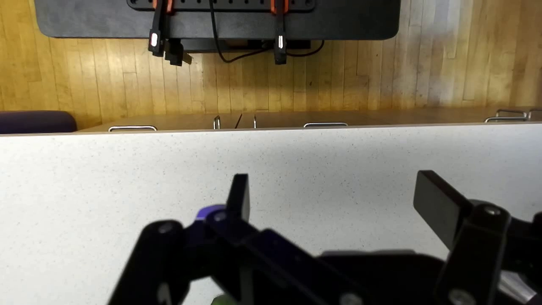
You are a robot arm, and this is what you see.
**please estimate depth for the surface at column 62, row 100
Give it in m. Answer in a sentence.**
From the viewpoint of this photo, the surface at column 62, row 100 is 1.32 metres away.

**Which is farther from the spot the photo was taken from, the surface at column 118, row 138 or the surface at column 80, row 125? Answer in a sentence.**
Out of the surface at column 118, row 138 and the surface at column 80, row 125, the one further from the camera is the surface at column 80, row 125.

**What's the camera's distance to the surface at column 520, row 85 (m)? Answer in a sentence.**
The distance between the lens and the surface at column 520, row 85 is 1.41 metres.

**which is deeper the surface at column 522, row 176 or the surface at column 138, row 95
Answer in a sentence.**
Looking at the surface at column 522, row 176 and the surface at column 138, row 95, the one further back is the surface at column 138, row 95.

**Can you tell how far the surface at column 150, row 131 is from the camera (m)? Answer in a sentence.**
The camera sees the surface at column 150, row 131 at a depth of 0.58 metres.

